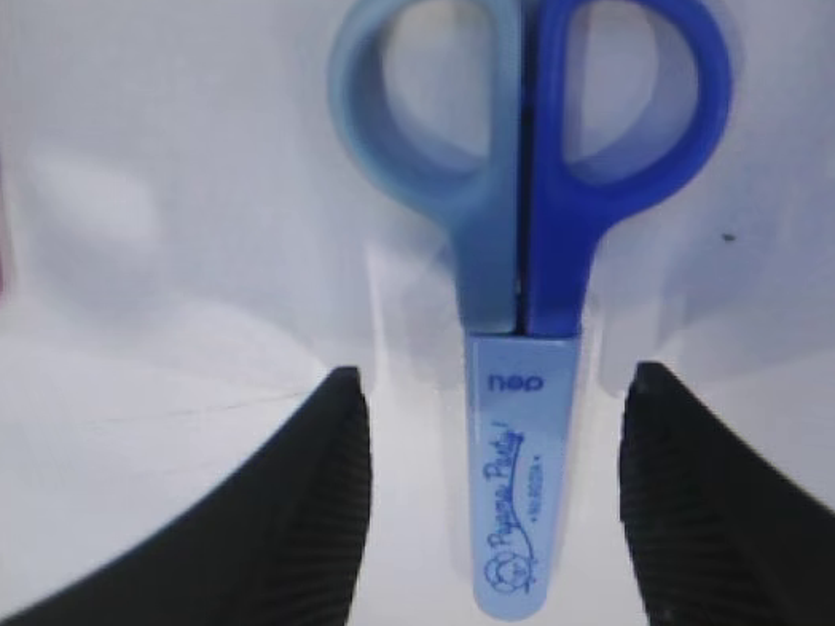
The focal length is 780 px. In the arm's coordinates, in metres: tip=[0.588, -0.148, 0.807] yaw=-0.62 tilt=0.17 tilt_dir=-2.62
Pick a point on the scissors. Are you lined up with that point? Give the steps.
Scissors: at (525, 225)
Where the gripper would land: (492, 375)
Error right in the picture ≈ 0.004 m
Error up in the picture ≈ 0.024 m
Picture right, in the arm's axes = (cos(yaw), sin(yaw)) = (cos(-0.62), sin(-0.62)) = (0.814, -0.581)
Picture up, in the arm's axes = (-sin(yaw), cos(yaw)) = (0.581, 0.814)
Move = error right · picture right + error up · picture up = 0.004 · (0.814, -0.581) + 0.024 · (0.581, 0.814) = (0.017, 0.017) m
Target = tip + move = (0.588, -0.148) + (0.017, 0.017) = (0.605, -0.131) m
Length of the move = √(0.017² + 0.017²) = 0.024 m
Lined up (within 0.02 m)? 0.024 ≥ 0.02, so no
